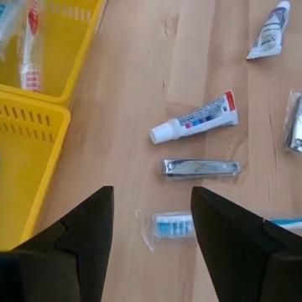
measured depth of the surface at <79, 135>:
262 mm
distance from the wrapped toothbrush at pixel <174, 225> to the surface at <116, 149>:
90 mm
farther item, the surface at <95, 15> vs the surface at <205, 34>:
the surface at <205, 34>
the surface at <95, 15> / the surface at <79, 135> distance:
112 mm
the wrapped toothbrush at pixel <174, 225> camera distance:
233 mm
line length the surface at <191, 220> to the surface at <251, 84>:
182 mm
